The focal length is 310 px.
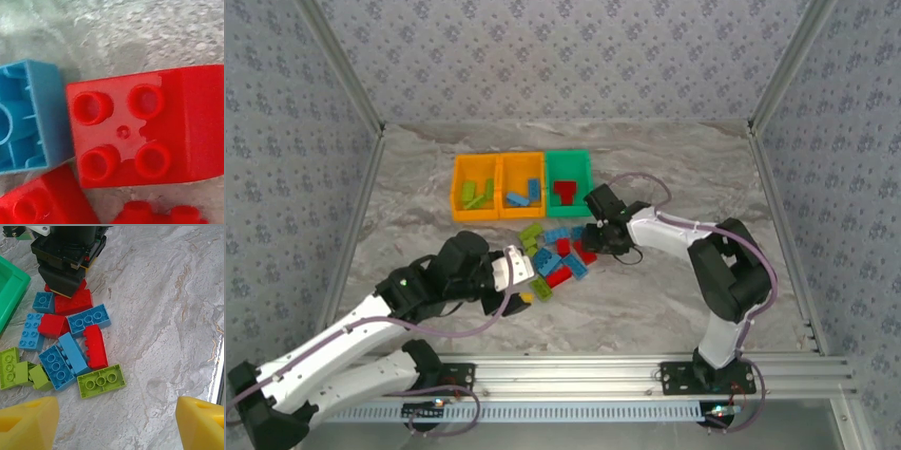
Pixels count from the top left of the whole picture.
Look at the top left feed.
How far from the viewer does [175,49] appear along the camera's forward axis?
3.95 inches

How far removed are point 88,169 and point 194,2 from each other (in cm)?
6.1

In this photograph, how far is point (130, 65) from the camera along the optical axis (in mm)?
105

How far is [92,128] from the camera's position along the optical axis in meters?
0.090

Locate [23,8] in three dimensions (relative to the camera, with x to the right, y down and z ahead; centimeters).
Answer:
(-3.1, -3.6, 11.5)

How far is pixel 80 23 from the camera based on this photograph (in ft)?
0.358

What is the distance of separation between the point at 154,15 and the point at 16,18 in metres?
0.050

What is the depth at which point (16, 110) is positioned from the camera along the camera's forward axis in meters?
0.095

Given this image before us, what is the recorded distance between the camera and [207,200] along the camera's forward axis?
0.100 meters

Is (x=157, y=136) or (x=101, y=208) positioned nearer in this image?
(x=157, y=136)

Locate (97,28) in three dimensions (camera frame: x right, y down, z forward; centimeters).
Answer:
(-0.5, -2.8, 10.8)

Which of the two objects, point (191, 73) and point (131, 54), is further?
point (131, 54)

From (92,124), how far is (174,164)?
26mm

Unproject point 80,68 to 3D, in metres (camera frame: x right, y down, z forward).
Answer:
(-0.011, -0.015, 0.110)

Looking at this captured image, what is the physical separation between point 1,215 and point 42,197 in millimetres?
15

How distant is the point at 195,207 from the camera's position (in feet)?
0.330

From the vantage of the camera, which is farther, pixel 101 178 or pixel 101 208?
pixel 101 208

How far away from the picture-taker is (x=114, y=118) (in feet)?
0.288

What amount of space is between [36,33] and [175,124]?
0.062 meters

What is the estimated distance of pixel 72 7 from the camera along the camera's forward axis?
110 mm
